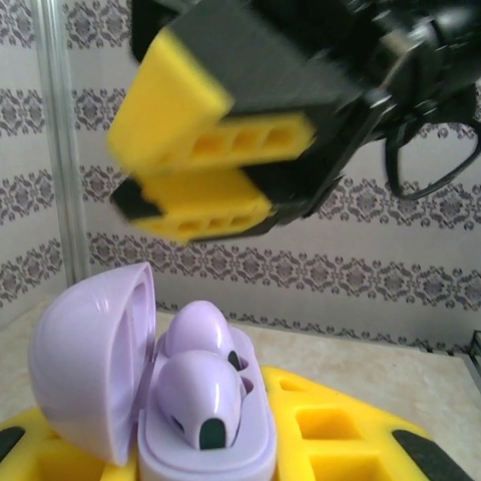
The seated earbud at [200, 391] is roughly 1.4 cm across.
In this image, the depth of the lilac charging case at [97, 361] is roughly 5.4 cm.
